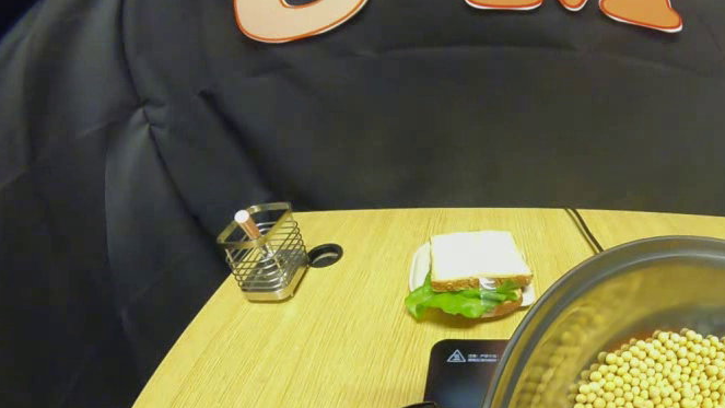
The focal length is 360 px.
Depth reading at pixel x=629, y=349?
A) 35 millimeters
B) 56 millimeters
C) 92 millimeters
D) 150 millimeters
D
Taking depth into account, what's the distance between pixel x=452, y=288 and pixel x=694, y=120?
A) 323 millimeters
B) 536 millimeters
B
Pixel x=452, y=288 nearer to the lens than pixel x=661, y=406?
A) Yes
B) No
B
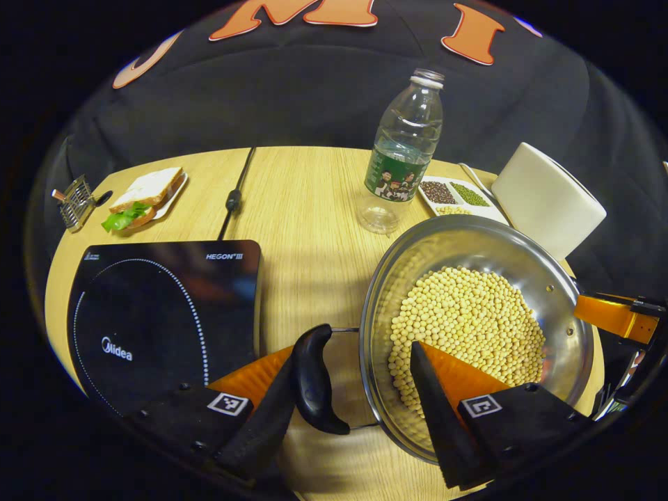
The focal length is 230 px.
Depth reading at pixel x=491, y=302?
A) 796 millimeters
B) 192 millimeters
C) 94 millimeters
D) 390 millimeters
B
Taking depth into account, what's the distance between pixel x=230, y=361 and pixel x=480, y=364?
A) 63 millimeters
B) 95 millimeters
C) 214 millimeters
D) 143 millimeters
C
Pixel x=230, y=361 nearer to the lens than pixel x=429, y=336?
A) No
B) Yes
B
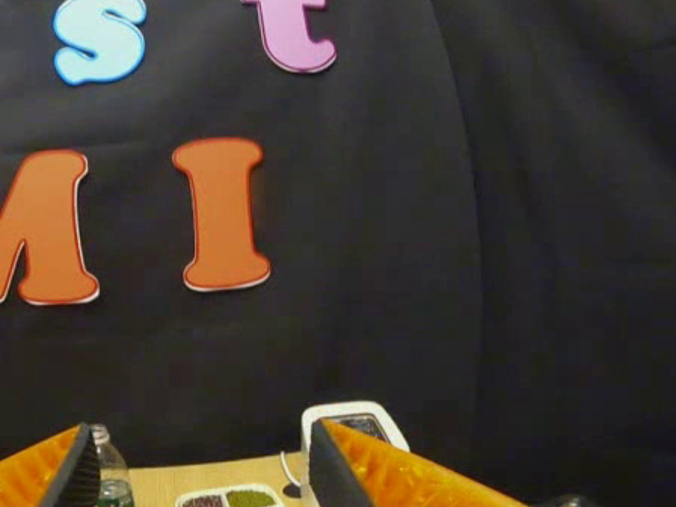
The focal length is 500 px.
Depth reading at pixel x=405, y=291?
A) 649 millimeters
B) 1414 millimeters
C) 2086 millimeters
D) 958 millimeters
D
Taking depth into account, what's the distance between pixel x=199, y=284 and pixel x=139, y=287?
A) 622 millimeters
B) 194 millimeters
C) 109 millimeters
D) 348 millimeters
C
